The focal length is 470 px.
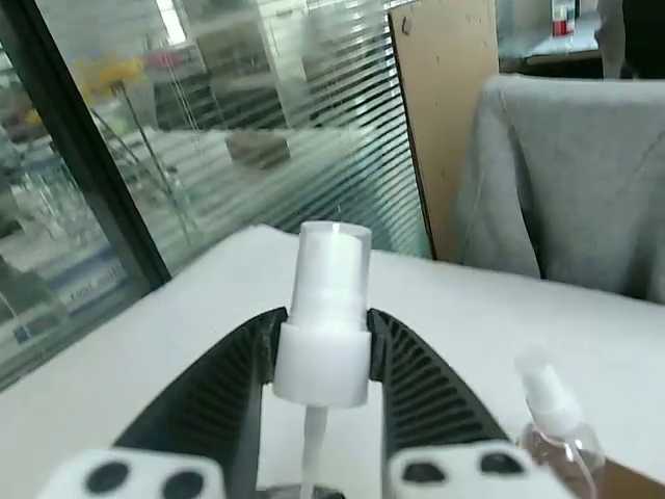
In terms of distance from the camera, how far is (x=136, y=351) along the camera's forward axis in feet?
1.83

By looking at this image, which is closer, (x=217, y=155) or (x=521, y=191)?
(x=521, y=191)

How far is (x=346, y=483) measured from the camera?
1.163 feet

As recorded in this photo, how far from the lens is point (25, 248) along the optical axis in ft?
2.19

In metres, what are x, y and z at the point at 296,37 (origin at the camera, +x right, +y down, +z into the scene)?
(-0.083, -0.398, 0.884)

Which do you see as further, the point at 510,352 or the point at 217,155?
the point at 217,155

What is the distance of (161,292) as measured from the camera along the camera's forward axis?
0.67 m

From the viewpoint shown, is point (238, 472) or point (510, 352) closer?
point (238, 472)

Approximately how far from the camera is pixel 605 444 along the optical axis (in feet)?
1.10

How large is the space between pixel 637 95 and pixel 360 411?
352mm

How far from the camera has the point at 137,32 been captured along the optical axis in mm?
701

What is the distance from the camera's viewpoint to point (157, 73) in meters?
0.73

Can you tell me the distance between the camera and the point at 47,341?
0.69 meters

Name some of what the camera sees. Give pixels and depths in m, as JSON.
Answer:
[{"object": "white top fitted", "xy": [553, 421], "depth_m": 0.233}]

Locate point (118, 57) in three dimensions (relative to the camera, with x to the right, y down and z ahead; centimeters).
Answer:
(-32.6, -28.3, 69.2)

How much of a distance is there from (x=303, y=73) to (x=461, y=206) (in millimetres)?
496

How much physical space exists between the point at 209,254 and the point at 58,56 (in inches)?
13.12

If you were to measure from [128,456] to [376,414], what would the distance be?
1.159ft
